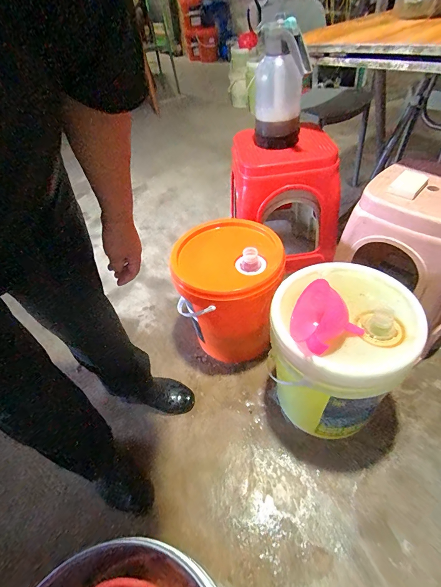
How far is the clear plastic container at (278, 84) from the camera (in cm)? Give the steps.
Opposite edges: (284, 24), (270, 149)
Real span ~ 33.1 cm
Span in the image = sqrt((284 - 270)**2 + (149 - 24)**2) = 126 px
Focal length ~ 310 px
Depth = focal length * real span / span in the image = 310 * 33.1 / 126 = 81.4 cm
